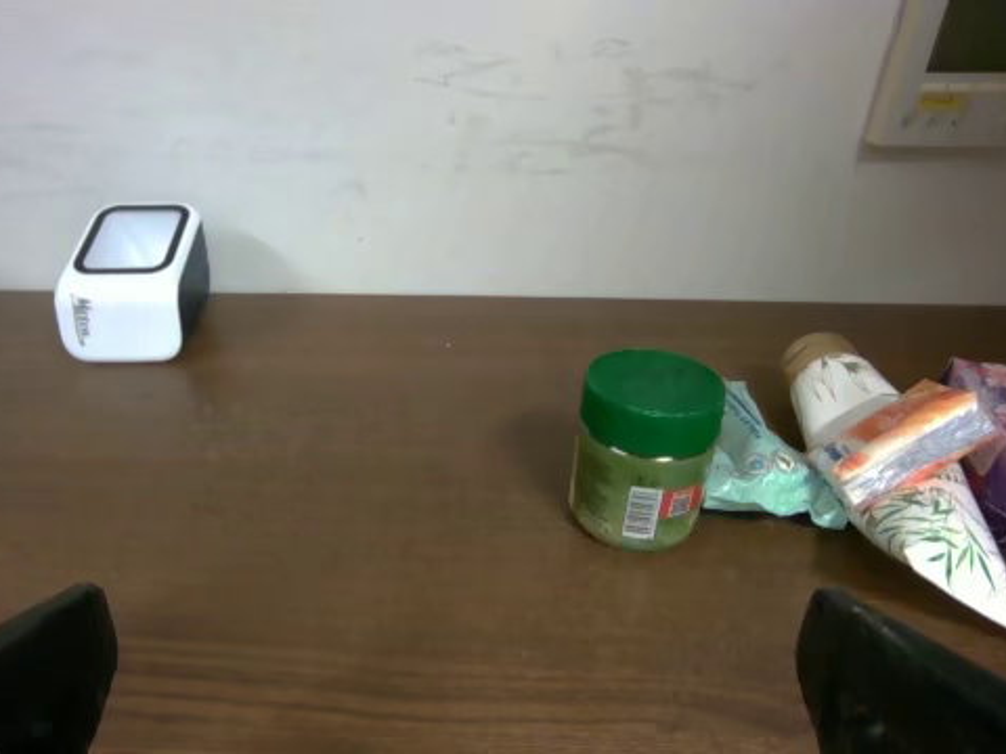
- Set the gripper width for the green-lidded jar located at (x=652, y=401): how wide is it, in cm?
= 6.1
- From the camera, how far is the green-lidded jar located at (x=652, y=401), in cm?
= 31.3
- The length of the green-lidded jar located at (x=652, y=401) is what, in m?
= 0.100
